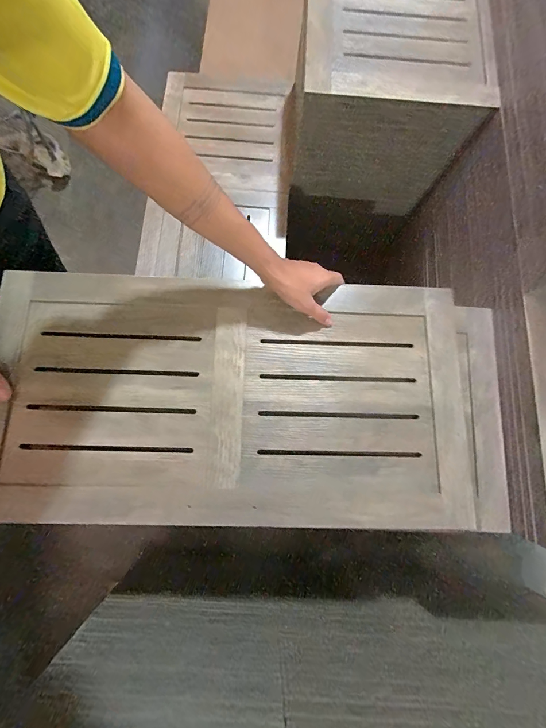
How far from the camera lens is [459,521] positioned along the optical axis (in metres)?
0.54

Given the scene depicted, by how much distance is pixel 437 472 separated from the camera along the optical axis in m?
0.55

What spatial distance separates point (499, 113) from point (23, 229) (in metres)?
1.01

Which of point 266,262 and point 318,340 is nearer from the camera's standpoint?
point 266,262

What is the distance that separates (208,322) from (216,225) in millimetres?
183

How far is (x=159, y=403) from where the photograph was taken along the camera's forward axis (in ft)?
1.75

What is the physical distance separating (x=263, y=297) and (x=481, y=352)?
408mm

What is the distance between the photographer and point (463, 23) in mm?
660

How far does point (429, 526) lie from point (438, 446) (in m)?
0.12

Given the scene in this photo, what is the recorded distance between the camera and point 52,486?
50.9 centimetres

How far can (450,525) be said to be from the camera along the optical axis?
540 mm

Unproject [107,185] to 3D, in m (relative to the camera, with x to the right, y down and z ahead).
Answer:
(-0.744, -0.805, 1.422)

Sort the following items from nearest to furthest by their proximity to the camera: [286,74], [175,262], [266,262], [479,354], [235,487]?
[266,262]
[235,487]
[479,354]
[175,262]
[286,74]

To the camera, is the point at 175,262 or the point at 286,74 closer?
the point at 175,262

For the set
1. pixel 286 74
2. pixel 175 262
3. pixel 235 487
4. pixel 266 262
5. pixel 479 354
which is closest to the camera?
pixel 266 262

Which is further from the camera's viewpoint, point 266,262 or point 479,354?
point 479,354

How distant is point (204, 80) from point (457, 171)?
0.82m

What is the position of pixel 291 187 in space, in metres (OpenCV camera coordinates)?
(0.054, -0.528, 0.954)

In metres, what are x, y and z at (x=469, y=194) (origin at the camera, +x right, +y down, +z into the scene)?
(0.436, -0.378, 0.722)

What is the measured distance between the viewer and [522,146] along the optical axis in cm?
59.5

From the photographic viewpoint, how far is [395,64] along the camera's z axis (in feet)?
2.10

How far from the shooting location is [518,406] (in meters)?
0.58

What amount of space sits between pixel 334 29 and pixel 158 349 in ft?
2.44
